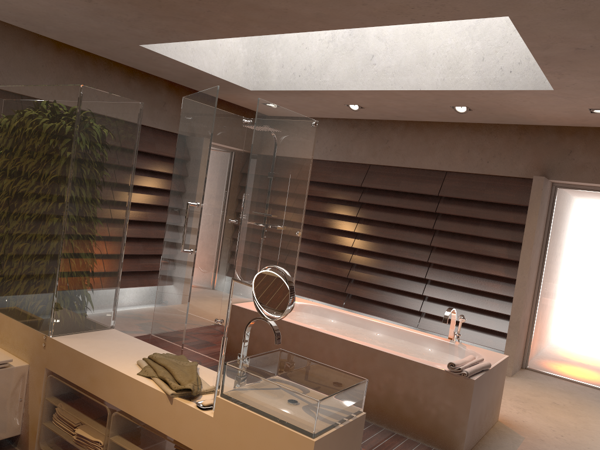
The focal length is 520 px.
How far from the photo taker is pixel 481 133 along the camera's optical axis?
565cm

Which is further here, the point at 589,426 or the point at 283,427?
the point at 589,426

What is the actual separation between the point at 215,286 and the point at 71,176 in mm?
3123

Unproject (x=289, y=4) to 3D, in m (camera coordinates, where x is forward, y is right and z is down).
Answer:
(2.92, -0.06, -1.24)

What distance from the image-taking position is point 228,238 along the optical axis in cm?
547

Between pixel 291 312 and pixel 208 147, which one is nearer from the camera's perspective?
pixel 208 147

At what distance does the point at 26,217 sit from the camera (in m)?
2.64

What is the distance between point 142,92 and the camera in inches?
222

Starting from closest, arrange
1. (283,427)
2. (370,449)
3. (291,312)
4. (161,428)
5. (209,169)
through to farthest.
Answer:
(283,427) < (161,428) < (370,449) < (291,312) < (209,169)

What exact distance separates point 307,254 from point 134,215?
2.30m

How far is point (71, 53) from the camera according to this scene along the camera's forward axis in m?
4.92

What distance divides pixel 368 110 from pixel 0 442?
4.42m

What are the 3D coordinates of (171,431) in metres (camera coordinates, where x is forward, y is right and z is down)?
(1.98, -0.49, 0.79)

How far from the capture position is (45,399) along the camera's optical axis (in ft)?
8.14

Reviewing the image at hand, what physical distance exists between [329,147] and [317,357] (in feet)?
11.7

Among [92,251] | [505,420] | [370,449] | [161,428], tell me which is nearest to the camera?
[161,428]

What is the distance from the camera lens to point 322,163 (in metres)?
6.86

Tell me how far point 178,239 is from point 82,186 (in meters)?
1.94

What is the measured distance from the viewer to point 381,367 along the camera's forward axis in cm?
351

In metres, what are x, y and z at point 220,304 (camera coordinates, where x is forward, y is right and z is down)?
(5.52, -0.85, 0.84)

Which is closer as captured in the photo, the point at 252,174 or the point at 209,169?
the point at 252,174

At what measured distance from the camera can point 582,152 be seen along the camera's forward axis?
5.10 m

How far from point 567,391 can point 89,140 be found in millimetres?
4766
